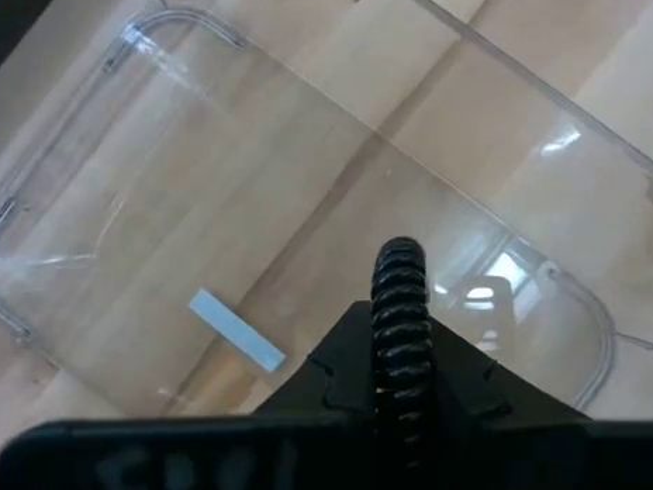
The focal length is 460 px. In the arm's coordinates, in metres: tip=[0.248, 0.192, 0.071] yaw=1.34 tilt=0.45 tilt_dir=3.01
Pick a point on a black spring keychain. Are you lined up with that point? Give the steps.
Black spring keychain: pixel (400, 304)
Spot straight below the gripper: (387, 313)
Offset right in the image: about 0.000 m
Offset up in the image: about 0.005 m
Image right, in the arm's axes = (cos(yaw), sin(yaw)) = (cos(1.34), sin(1.34)) = (0.229, 0.973)
Image up, in the arm's axes = (-sin(yaw), cos(yaw)) = (-0.973, 0.229)
Move = offset right * image right + offset up * image up = 0.000 * (0.229, 0.973) + 0.005 * (-0.973, 0.229) = (-0.005, 0.001) m
Target = tip + move = (0.248, 0.192) + (-0.005, 0.001) = (0.243, 0.193) m
Length of the move = sqrt((-0.005)^2 + 0.001^2) = 0.005 m
Lined up (within 0.02 m)? 0.005 < 0.02, so yes
